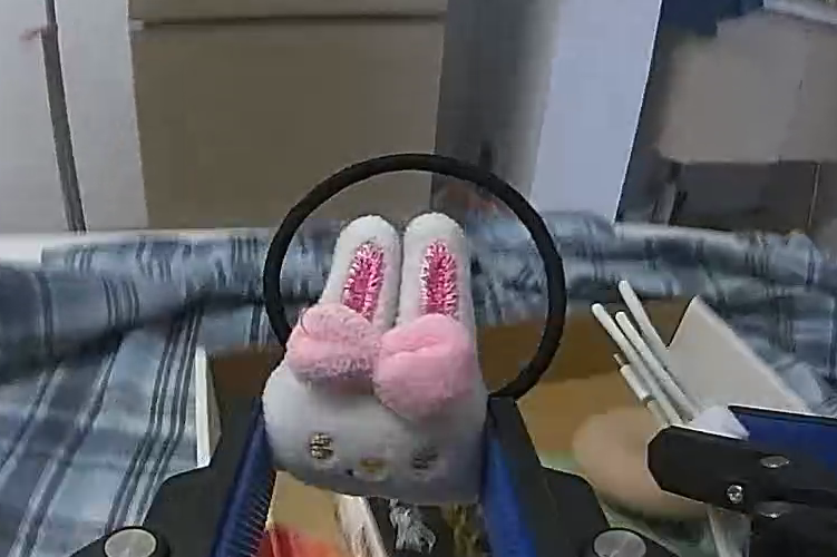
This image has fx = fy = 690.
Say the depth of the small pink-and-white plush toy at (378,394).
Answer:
Roughly 107 millimeters.
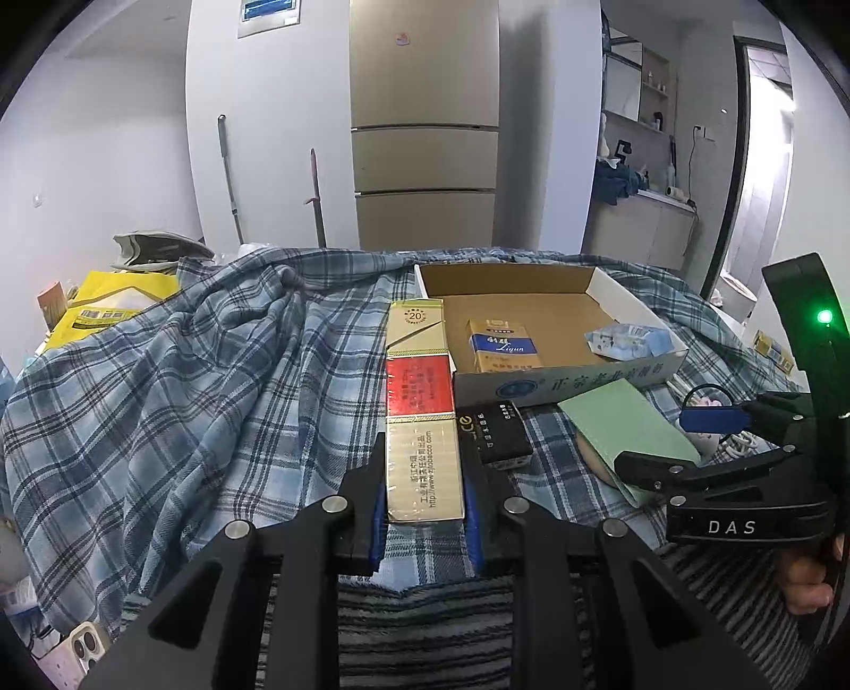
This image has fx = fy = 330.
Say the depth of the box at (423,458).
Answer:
Roughly 94 millimeters.
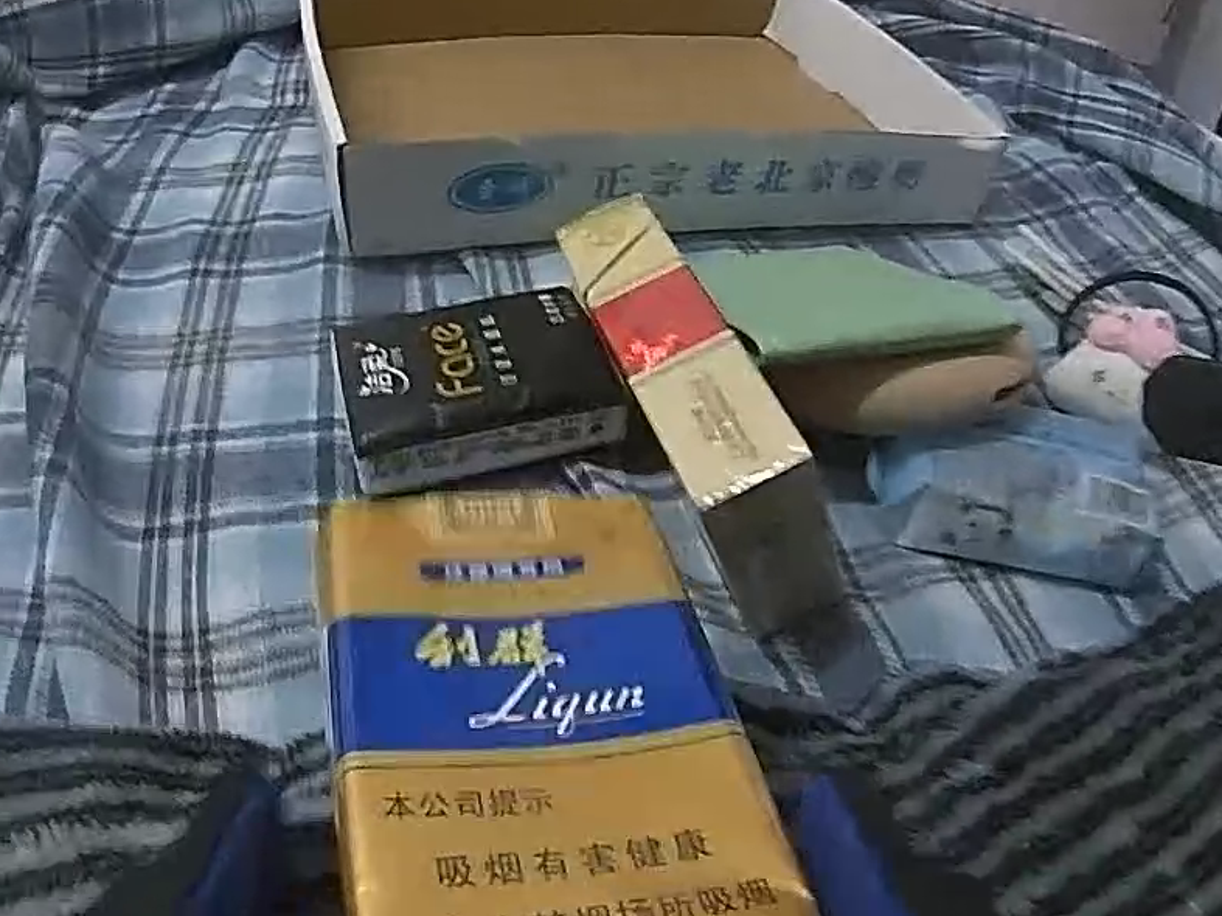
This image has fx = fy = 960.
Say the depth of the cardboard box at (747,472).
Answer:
Roughly 163 millimeters.
